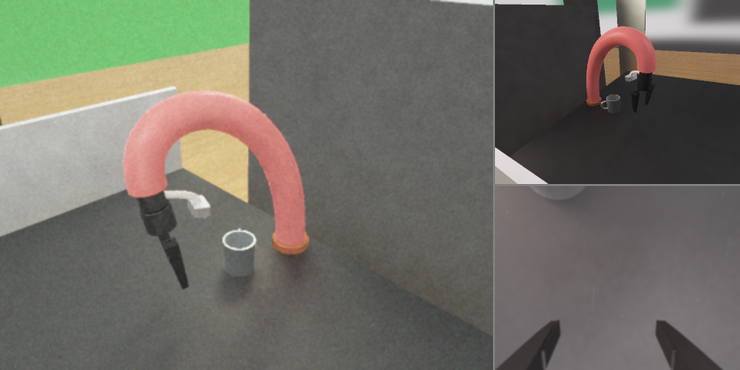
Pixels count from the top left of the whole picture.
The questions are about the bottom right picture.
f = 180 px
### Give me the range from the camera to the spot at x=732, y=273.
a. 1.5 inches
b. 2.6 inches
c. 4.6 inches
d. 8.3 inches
d. 8.3 inches

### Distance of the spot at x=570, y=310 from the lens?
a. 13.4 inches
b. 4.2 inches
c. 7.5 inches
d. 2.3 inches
c. 7.5 inches

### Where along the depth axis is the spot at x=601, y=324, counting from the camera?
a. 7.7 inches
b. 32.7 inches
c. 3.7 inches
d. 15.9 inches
a. 7.7 inches

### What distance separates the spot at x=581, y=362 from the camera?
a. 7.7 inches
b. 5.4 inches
a. 7.7 inches

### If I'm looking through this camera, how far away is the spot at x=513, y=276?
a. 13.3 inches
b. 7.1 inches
b. 7.1 inches

